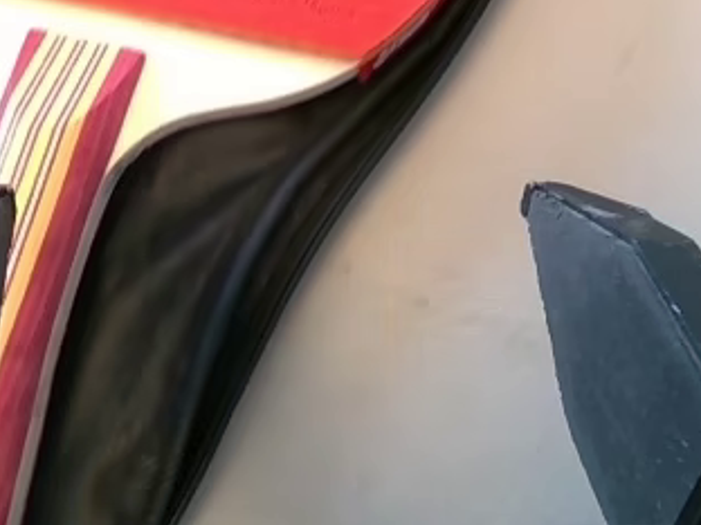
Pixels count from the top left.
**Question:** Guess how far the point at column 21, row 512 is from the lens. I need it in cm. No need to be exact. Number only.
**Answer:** 15

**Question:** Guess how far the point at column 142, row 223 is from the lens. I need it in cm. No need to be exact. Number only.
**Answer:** 17

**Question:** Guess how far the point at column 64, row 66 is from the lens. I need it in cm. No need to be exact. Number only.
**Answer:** 17

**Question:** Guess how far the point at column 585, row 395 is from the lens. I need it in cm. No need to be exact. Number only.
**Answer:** 12

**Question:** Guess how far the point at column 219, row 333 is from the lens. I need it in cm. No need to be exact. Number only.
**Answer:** 16

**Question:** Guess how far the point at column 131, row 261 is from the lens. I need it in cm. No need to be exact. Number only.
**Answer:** 17

